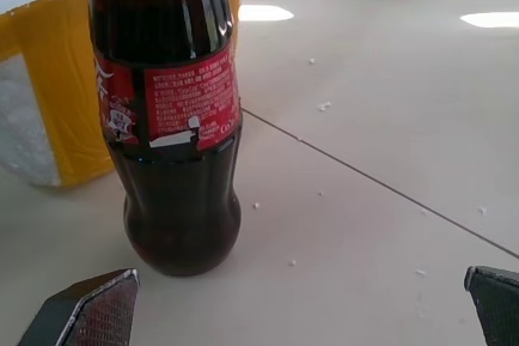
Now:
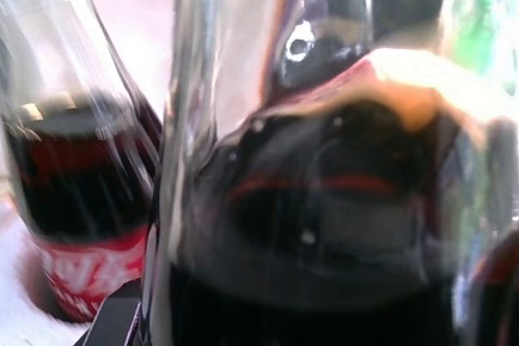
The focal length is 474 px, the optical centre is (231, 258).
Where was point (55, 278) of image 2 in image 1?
out of view
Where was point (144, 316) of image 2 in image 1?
on the gripper
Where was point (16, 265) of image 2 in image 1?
out of view
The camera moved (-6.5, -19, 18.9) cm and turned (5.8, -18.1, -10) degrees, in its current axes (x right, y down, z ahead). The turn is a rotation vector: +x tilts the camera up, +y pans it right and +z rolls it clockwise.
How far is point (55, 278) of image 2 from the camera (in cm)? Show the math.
Match in image 1: out of view, so can't triangulate
Estimated depth: about 14.6 cm
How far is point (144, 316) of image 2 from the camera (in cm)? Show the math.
Match in image 1: it moves with the camera, so can't triangulate
Estimated depth: about 6.5 cm
